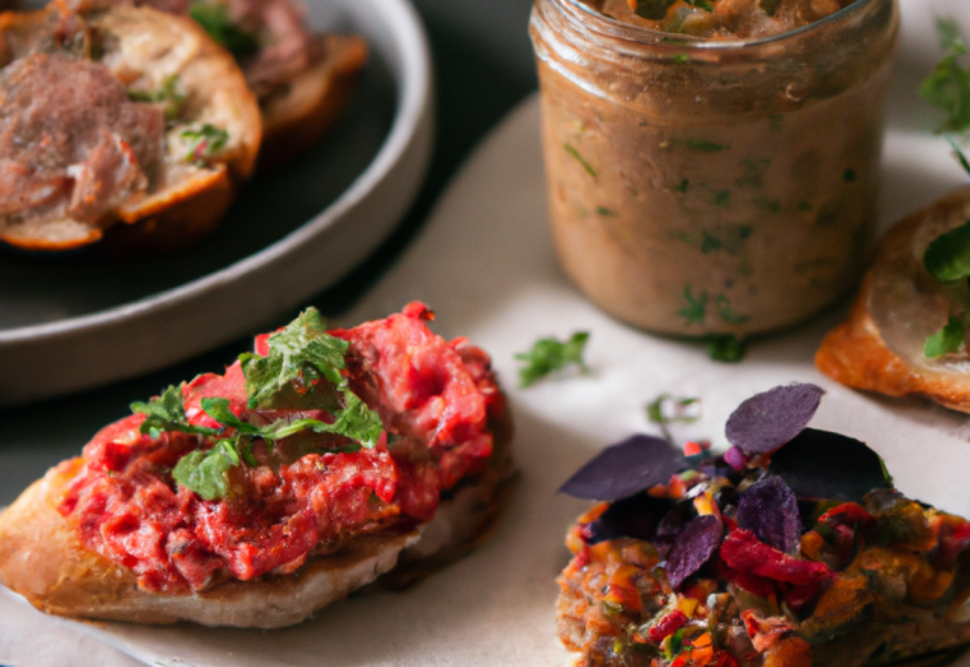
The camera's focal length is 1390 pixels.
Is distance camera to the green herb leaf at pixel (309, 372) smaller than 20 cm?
No
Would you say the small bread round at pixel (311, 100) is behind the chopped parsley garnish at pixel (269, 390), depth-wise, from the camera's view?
Yes
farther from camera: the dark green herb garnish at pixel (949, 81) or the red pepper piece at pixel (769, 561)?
dark green herb garnish
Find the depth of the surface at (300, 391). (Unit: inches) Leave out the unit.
10.3
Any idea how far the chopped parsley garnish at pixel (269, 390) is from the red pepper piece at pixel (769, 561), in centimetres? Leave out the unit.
9.7
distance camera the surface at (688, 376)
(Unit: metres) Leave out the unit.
0.314
